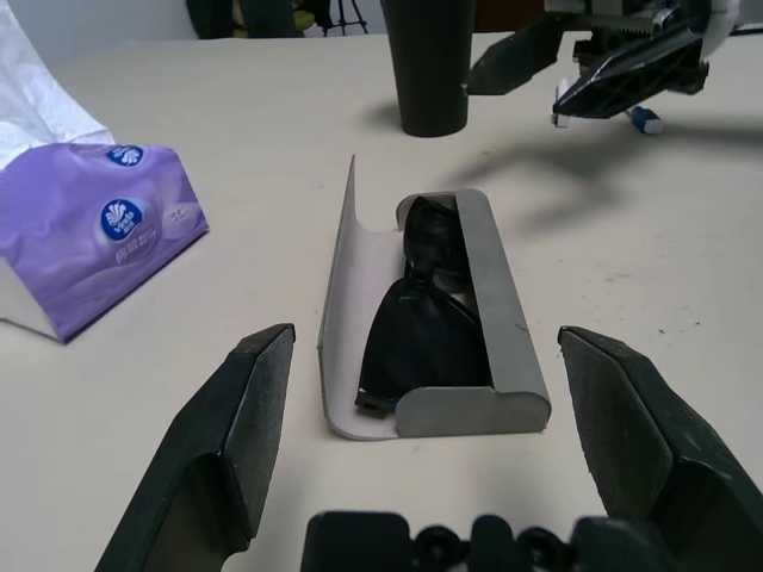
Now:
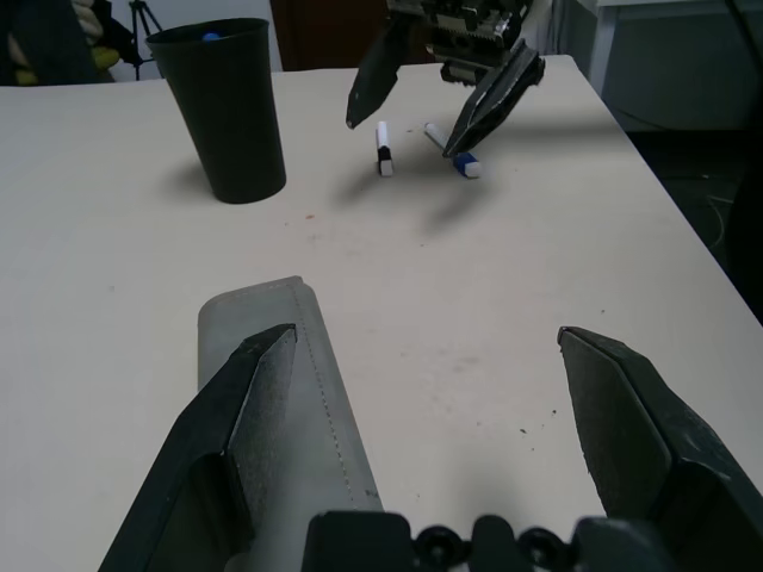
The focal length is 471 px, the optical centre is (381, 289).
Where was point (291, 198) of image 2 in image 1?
[469, 137]
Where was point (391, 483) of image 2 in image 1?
[535, 346]
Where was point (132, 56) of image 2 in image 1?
[324, 21]
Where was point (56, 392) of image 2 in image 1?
[280, 249]
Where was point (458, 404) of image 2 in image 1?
[603, 305]
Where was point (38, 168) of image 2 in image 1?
[261, 100]
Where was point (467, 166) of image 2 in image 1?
[648, 122]
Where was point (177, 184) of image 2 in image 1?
[371, 119]
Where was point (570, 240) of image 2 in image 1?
[746, 196]
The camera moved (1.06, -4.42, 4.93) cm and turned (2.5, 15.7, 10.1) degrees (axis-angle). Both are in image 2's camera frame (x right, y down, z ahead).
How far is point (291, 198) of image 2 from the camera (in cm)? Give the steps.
Match in image 1: (469, 137)
Lens distortion: small
With the camera's turn undone = (469, 137) rotated by (-2.5, -15.7, -10.1) degrees = (313, 159)
Disparity in y = 159 - 198 = -39 px
Pixels from centre = 159 - 289 = -130 px
Depth = (focal length × move down - pixels from centre × move ahead) / disparity = (471 × (-4.42) - (-130) × 4.93) / (-39) = (-2081.82 - (-640.9)) / (-39) = -1440.92 / (-39) = 36.9 cm
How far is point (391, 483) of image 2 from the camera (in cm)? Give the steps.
Match in image 1: (535, 346)
Lens distortion: small
With the camera's turn undone = (535, 346) rotated by (-2.5, -15.7, -10.1) degrees = (411, 348)
Disparity in y = 348 - 483 = -135 px
Pixels from centre = 348 - 289 = 59 px
Depth = (focal length × move down - pixels from centre × move ahead) / disparity = (471 × (-4.42) - 59 × 4.93) / (-135) = (-2081.82 - 290.87) / (-135) = -2372.69 / (-135) = 17.6 cm
